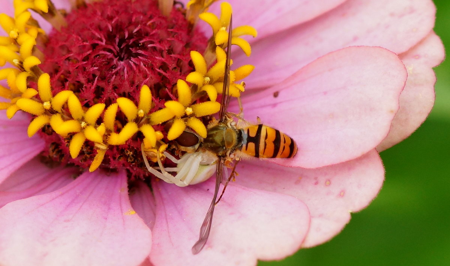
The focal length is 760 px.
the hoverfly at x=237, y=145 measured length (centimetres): 1.9
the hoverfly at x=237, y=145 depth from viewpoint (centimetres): 6.4
